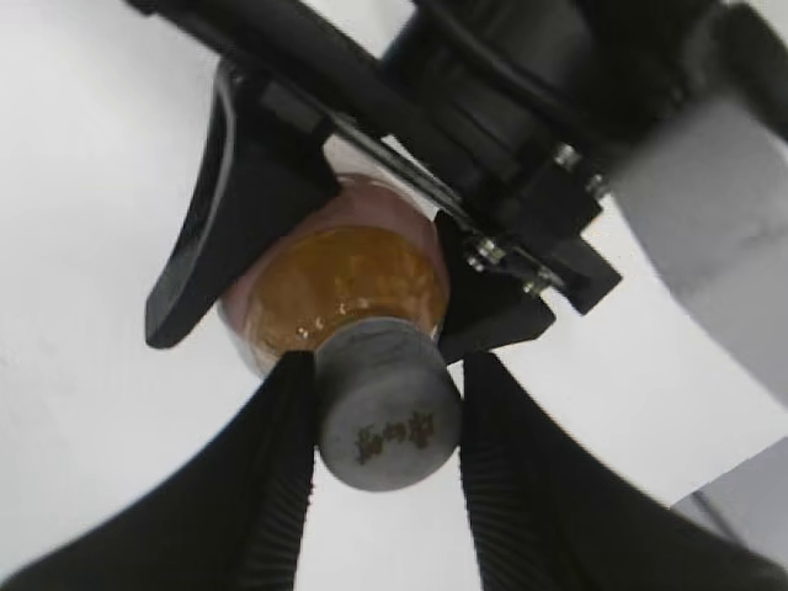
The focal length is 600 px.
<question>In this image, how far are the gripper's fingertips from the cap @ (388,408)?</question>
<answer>17 millimeters</answer>
